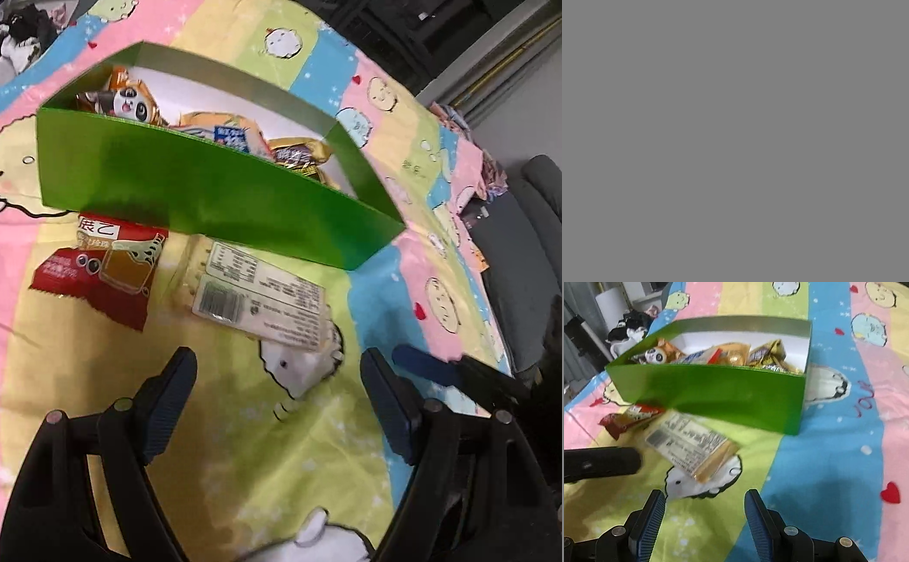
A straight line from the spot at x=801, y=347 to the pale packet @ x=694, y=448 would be 10.0 inches long.
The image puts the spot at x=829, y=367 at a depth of 11.4 inches.
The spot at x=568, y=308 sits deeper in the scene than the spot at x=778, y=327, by 16.5 inches.
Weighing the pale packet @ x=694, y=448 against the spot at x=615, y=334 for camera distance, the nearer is the pale packet @ x=694, y=448.
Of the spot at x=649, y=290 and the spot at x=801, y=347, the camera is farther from the spot at x=649, y=290.
